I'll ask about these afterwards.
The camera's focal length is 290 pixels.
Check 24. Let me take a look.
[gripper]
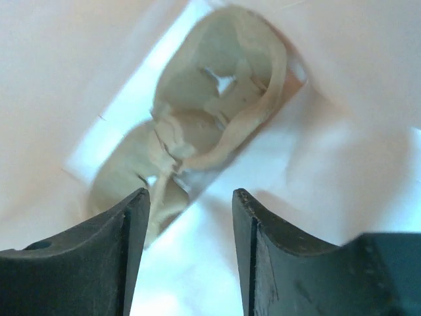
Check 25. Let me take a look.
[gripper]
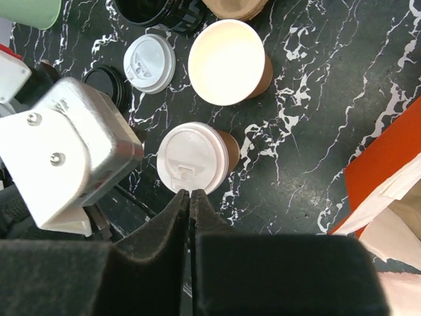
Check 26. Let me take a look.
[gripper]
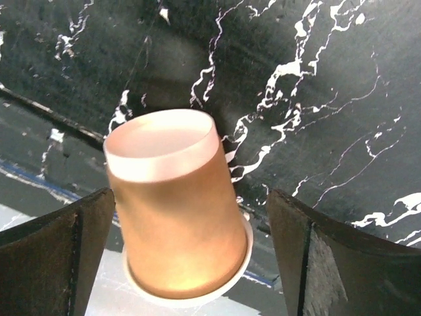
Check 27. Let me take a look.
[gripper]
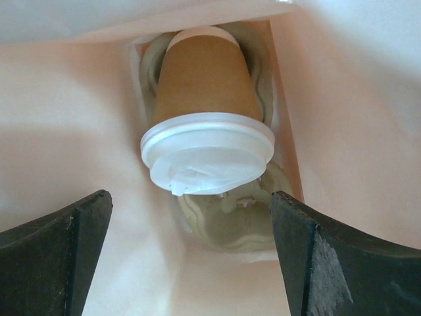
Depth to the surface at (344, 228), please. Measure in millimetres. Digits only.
94
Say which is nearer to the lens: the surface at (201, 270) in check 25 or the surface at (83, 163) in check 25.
surface at (201, 270) in check 25
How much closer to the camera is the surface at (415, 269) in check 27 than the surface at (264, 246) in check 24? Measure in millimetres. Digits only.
30
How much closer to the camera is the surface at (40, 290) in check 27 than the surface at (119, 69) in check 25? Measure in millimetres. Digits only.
401
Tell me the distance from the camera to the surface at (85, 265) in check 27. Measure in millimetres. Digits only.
115
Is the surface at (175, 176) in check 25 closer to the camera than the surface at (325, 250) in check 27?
nope
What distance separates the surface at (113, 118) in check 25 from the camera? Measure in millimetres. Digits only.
119
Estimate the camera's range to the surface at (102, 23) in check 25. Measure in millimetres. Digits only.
487
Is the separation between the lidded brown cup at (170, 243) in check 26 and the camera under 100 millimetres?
nope
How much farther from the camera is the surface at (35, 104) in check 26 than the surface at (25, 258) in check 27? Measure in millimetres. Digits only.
117
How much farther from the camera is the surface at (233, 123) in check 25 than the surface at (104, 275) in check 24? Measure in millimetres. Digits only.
329
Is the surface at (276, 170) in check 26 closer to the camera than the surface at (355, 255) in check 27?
nope
